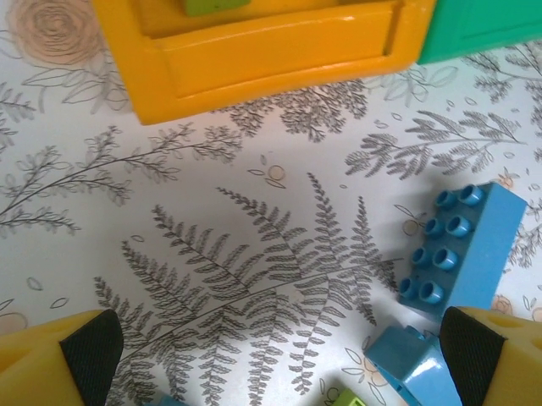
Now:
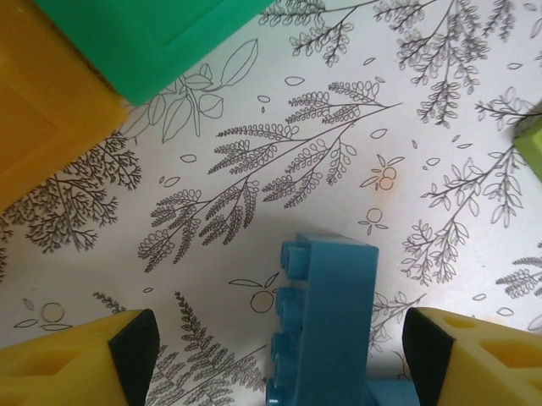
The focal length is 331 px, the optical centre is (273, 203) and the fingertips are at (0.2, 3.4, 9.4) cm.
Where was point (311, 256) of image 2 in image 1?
[491, 189]
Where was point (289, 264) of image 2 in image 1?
[471, 195]
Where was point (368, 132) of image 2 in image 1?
[503, 151]
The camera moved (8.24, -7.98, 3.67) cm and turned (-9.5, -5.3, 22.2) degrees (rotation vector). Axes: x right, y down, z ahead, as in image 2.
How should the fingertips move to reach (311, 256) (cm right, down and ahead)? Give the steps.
Same point in image 1: (491, 189)
Lens distortion: small
Without the rotation = (491, 189) rotated by (9.5, 5.3, -22.2) degrees = (513, 33)
Shift in y = 33 - 256 = -223 px
Pixels from centre = 33 - 203 = -170 px
Depth = (focal length × move down - pixels from centre × move ahead) / shift = (331 × (-7.98) - (-170) × 3.67) / (-223) = (-2641.38 - (-623.9)) / (-223) = -2017.48 / (-223) = 9.0 cm
Right of the camera = (x - centre x) × depth / focal length = (311 - 273) × 9.0 / 331 = 1.0 cm
Down from the camera = (y - centre y) × depth / focal length = (256 - 203) × 9.0 / 331 = 1.4 cm
From the fingertips = (right, down, depth) - fingertips = (1.0, 1.4, 9.0) - (0.2, 3.4, 9.4) = (0.8, -2.0, -0.4) cm
Between the fingers? no
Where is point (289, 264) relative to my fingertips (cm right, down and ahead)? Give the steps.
Same point in image 1: (471, 195)
Lens distortion: small
Without the rotation = (471, 195) rotated by (9.5, 5.3, -22.2) degrees = (492, 49)
Shift in y = 49 - 264 = -215 px
Pixels from centre = 49 - 203 = -154 px
Depth = (focal length × move down - pixels from centre × move ahead) / shift = (331 × (-7.98) - (-154) × 3.67) / (-215) = (-2641.38 - (-565.18)) / (-215) = -2076.2 / (-215) = 9.7 cm
Right of the camera = (x - centre x) × depth / focal length = (289 - 273) × 9.7 / 331 = 0.5 cm
Down from the camera = (y - centre y) × depth / focal length = (264 - 203) × 9.7 / 331 = 1.8 cm
From the fingertips = (right, down, depth) - fingertips = (0.5, 1.8, 9.7) - (0.2, 3.4, 9.4) = (0.3, -1.6, 0.3) cm
Between the fingers? maybe
